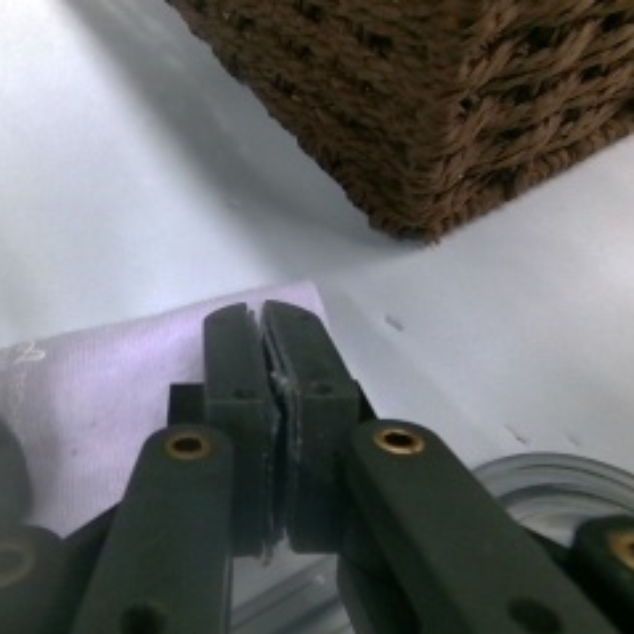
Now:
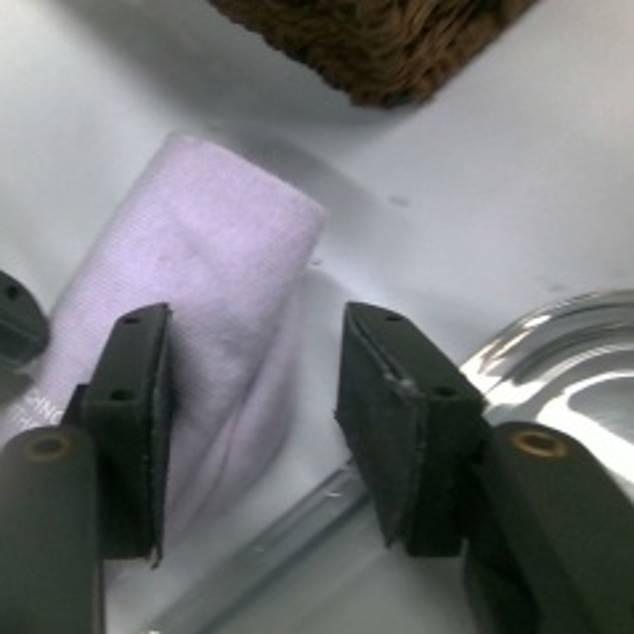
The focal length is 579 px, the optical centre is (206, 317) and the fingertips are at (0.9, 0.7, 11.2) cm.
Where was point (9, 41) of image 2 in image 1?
[38, 59]
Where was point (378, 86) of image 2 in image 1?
[401, 218]
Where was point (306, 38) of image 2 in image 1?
[344, 155]
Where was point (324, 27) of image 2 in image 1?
[367, 152]
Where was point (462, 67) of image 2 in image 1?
[468, 223]
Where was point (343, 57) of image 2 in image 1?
[376, 183]
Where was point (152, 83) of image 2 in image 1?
[179, 146]
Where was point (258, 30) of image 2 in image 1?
[295, 132]
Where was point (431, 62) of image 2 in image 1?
[449, 211]
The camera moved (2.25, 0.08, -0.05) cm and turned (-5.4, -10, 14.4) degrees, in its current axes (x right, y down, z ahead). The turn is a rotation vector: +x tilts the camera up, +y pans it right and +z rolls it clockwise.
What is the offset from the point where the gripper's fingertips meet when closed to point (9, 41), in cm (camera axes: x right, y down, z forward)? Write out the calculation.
In image 1: (38, 59)
Lens distortion: small
With the camera's turn undone = (38, 59) rotated by (5.4, 10, -14.4) degrees = (73, 43)
Shift in x = 73 - 9 = 64 px
Pixels from centre = 73 - 206 = -133 px
Depth = (focal length × move right - pixels from centre × move ahead) / shift = (579 × 2.25 - (-133) × (-0.05)) / 64 = (1302.75 - 6.65) / 64 = 1296.1 / 64 = 20.3 cm
Right of the camera = (x - centre x) × depth / focal length = (9 - 206) × 20.3 / 579 = -6.9 cm
Down from the camera = (y - centre y) × depth / focal length = (41 - 317) × 20.3 / 579 = -9.7 cm
From the fingertips = (right, down, depth) - fingertips = (-6.9, -9.7, 20.3) - (0.9, 0.7, 11.2) = (-7.8, -10.4, 9.1) cm
Would the fingertips close on that exact spot? no
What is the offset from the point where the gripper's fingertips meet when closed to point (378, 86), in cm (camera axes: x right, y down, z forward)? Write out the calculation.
In image 1: (401, 218)
Lens distortion: small
With the camera's turn undone = (401, 218) rotated by (5.4, 10, -14.4) degrees = (485, 87)
Shift in x = 485 - 378 = 107 px
Pixels from centre = 485 - 206 = 279 px
Depth = (focal length × move right - pixels from centre × move ahead) / shift = (579 × 2.25 - 279 × (-0.05)) / 107 = (1302.75 - (-13.95)) / 107 = 1316.7 / 107 = 12.3 cm
Right of the camera = (x - centre x) × depth / focal length = (378 - 206) × 12.3 / 579 = 3.7 cm
Down from the camera = (y - centre y) × depth / focal length = (86 - 317) × 12.3 / 579 = -4.9 cm
From the fingertips = (right, down, depth) - fingertips = (3.7, -4.9, 12.3) - (0.9, 0.7, 11.2) = (2.8, -5.6, 1.1) cm
Would the fingertips close on that exact spot? no
